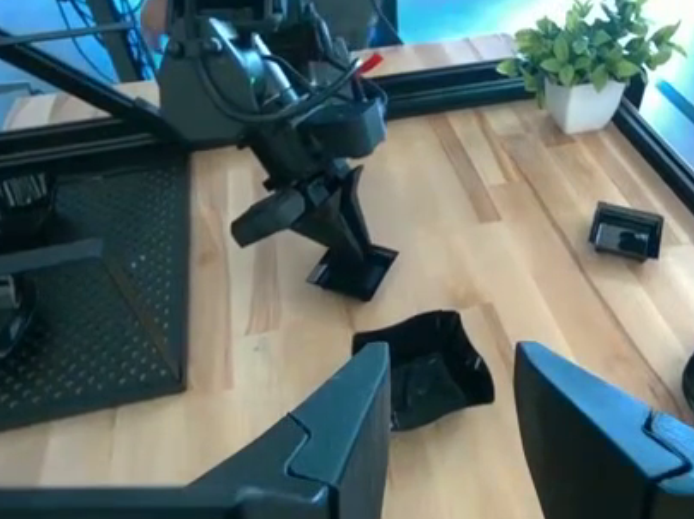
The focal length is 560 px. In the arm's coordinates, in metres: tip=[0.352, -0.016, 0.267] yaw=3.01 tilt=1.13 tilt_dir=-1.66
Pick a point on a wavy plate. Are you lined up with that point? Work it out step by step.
Wavy plate: at (424, 375)
Spot straight below the gripper: below the picture
Gap right in the picture ≈ -0.023 m
Gap up in the picture ≈ 0.181 m
Picture right, in the arm's axes = (cos(yaw), sin(yaw)) = (cos(3.01), sin(3.01)) = (-0.991, 0.131)
Picture up, in the arm's axes = (-sin(yaw), cos(yaw)) = (-0.131, -0.991)
Move = gap right × picture right + gap up × picture up = -0.023 × (-0.991, 0.131) + 0.181 × (-0.131, -0.991) = (-0.001, -0.182) m
Goal = tip + move = (0.352, -0.016) + (-0.001, -0.182) = (0.351, -0.198) m
Distance to move = √((-0.001)² + (-0.182)²) = 0.182 m
Lined up (within 0.02 m)? 0.182 ≥ 0.02, so no
